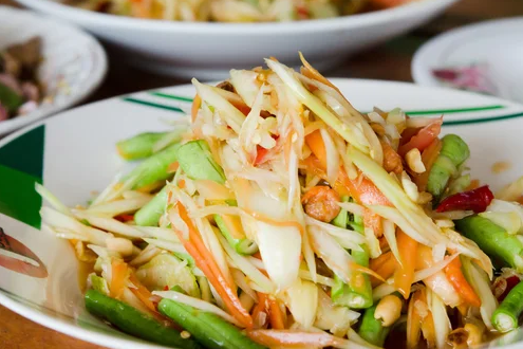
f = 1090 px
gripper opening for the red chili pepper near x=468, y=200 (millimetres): 7
